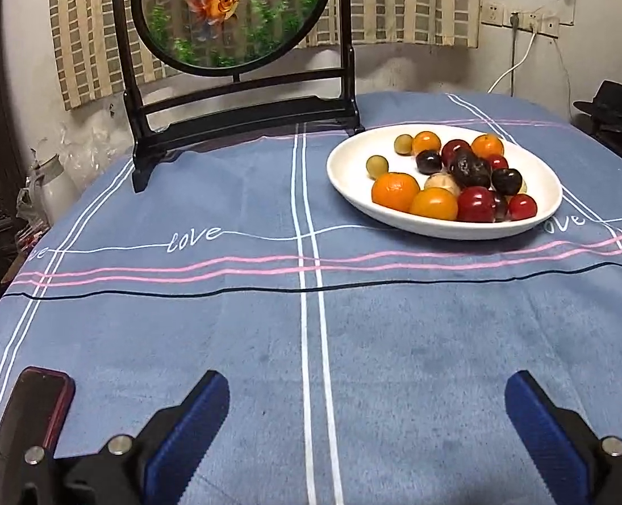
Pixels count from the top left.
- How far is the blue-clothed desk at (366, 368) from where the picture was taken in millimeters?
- About 204 mm.
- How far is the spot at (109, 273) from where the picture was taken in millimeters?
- About 308 mm.
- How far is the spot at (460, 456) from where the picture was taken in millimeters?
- About 146 mm.
